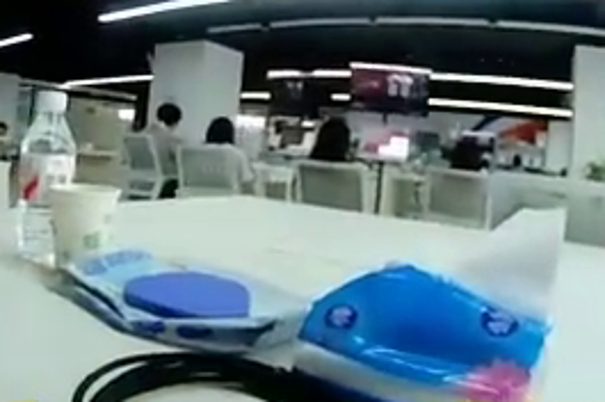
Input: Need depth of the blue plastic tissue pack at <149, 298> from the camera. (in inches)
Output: 14.8 in
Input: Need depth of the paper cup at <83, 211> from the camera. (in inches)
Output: 17.0 in
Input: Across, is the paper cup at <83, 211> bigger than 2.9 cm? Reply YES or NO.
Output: YES
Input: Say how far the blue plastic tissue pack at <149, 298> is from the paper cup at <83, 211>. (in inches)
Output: 4.4 in
